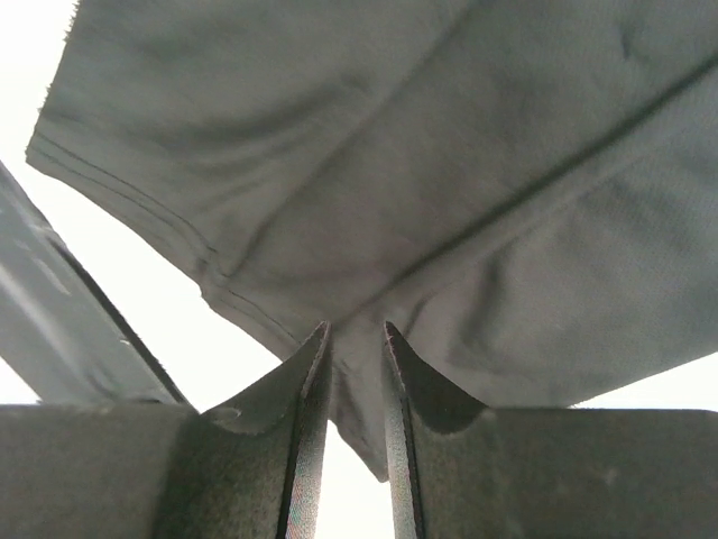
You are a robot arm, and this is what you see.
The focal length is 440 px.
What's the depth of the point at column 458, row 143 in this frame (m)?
Roughly 0.149 meters
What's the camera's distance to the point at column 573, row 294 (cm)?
Roughly 16.8 centimeters
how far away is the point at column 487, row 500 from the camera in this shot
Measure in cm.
Roughly 4.0 centimeters
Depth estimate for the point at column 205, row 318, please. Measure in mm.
Roughly 228 millimeters
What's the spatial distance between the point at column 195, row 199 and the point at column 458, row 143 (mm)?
Roughly 112 millimeters
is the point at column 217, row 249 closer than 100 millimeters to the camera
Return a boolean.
False
